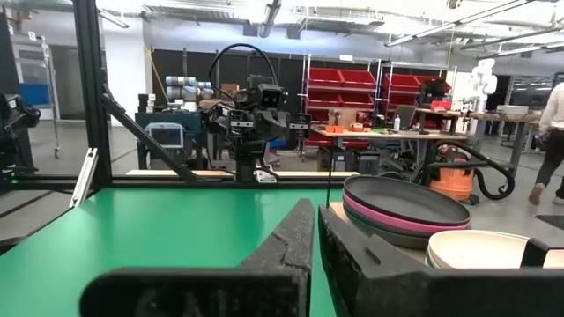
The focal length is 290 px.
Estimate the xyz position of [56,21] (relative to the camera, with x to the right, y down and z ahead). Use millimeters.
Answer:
(-3412, -2093, 4262)

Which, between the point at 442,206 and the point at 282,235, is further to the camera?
the point at 442,206

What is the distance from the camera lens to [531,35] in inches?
187.81

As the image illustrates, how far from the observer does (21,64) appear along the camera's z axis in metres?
3.81

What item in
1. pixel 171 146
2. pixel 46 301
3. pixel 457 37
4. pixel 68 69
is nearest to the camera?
pixel 46 301

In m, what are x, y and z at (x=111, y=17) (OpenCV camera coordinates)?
(-2.617, -2.184, 4.311)

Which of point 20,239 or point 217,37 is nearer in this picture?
point 20,239

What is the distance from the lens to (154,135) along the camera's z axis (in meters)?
2.47

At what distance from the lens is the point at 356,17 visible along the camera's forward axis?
474.4 cm

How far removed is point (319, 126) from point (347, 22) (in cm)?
249.1

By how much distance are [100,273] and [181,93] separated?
2429 millimetres

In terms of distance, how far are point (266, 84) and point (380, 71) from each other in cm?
373.7

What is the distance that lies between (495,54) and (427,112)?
2.78 meters

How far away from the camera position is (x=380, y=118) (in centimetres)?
348.7

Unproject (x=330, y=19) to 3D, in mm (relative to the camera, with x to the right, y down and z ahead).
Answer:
(793, -2353, 4758)

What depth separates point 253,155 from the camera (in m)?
0.74

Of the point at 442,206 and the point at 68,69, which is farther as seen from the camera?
the point at 68,69

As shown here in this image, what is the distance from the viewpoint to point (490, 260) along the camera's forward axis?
0.34 m

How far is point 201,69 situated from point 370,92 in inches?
85.66

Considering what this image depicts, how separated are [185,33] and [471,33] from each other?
4.88 meters

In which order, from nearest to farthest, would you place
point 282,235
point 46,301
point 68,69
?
1. point 282,235
2. point 46,301
3. point 68,69

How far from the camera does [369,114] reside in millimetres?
3676

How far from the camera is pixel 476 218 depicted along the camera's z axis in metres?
2.64
